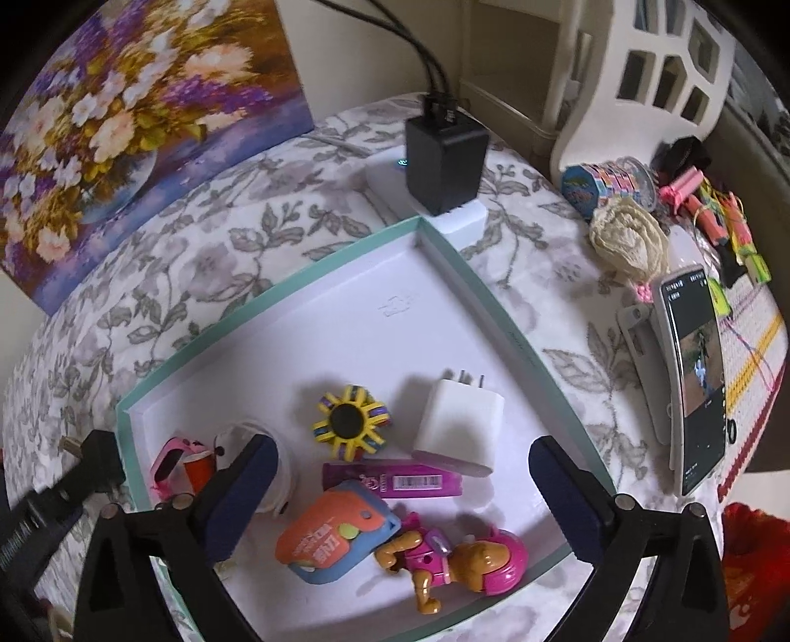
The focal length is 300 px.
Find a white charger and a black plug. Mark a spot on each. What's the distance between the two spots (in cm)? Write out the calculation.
White charger: pixel (462, 420), depth ≈ 14.8 cm
Black plug: pixel (445, 141), depth ≈ 14.0 cm
Difference across the image ≈ 15.2 cm
Depth difference = 14.8 − 14.0 = 0.8 cm
Straight-line distance = √(difference across the image² + depth difference²) = √(15.2² + 0.8²) = 15.2 cm
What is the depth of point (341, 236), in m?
0.24
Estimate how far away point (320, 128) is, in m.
0.31
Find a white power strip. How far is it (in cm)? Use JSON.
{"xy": [462, 226], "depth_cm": 20.3}
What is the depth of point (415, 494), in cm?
15.6
